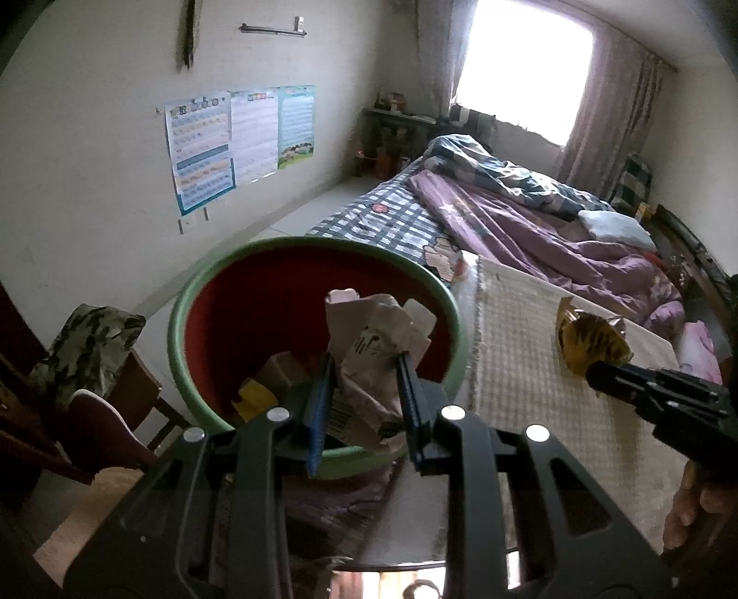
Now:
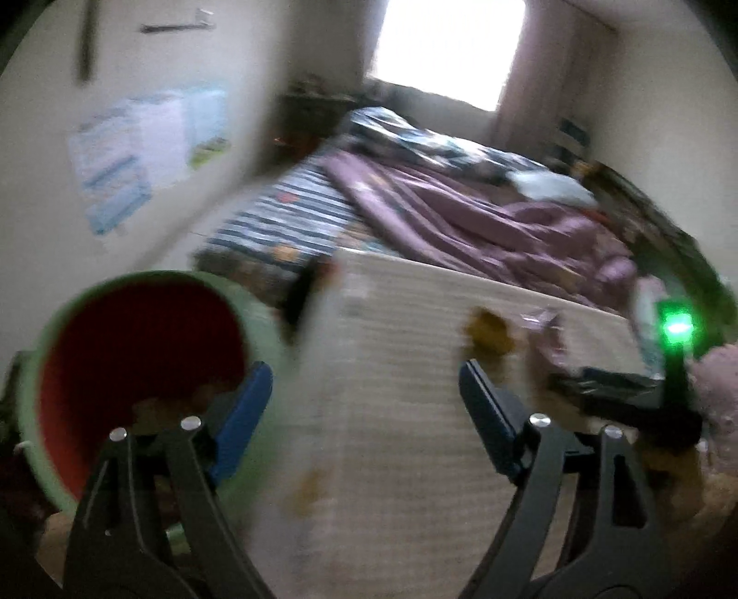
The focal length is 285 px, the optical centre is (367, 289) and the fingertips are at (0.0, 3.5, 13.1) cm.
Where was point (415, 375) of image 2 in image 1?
[527, 349]
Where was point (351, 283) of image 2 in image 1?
[473, 277]
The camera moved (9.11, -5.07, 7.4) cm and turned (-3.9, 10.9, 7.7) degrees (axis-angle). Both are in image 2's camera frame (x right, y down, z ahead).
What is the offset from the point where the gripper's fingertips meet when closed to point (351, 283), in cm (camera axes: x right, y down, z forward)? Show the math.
Same point in image 1: (473, 277)
Lens distortion: too large to triangulate
Depth by eye: about 31.9 cm
Right of the camera = (x - centre x) * depth / focal length = (351 - 367) * 31.9 / 285 = -1.8 cm
Down from the camera = (y - centre y) * depth / focal length = (283 - 289) * 31.9 / 285 = -0.7 cm
Offset = (right, down, depth) - fingertips = (-1.8, -0.7, 31.9) - (0.0, 3.5, 13.1) = (-1.8, -4.2, 18.8) cm
Is that point where the fingertips would close? no
